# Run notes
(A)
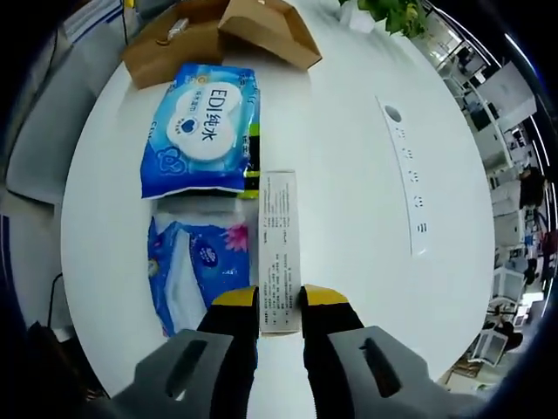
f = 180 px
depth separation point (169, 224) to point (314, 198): 7 cm.
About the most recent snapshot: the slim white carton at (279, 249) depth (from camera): 12 cm.
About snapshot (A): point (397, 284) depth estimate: 20 cm.
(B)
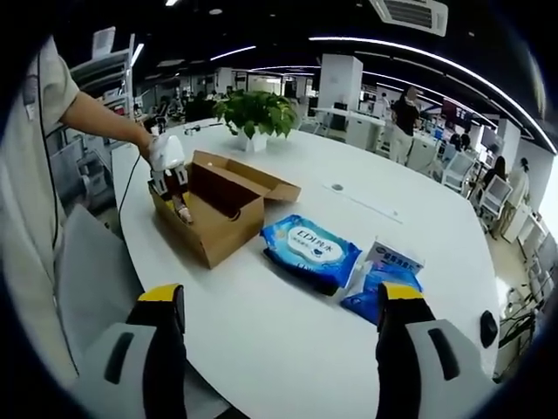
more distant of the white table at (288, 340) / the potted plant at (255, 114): The potted plant.
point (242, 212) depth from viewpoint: 33 cm.
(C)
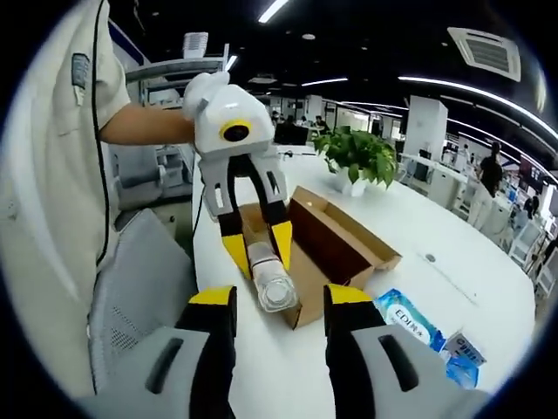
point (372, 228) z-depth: 54 cm.
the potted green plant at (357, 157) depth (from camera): 64 cm.
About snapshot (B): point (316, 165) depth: 73 cm.
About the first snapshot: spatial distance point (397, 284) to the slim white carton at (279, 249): 20 cm.
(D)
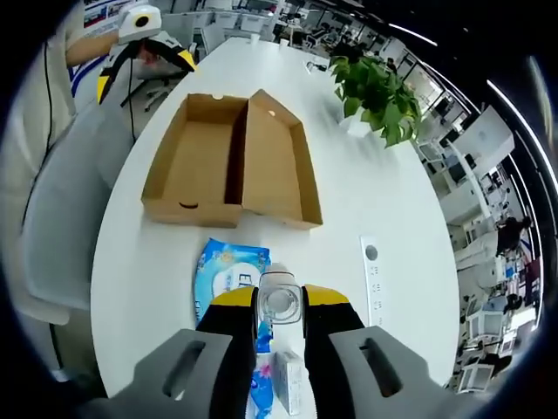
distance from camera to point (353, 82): 42 cm.
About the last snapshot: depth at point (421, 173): 69 cm.
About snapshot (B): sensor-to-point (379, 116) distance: 425 cm.
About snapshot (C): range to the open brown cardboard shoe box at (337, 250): 36 cm.
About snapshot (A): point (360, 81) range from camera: 27 cm.
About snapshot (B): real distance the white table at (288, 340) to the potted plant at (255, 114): 75 cm.
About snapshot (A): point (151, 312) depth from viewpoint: 15 cm.
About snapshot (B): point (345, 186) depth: 60 cm.
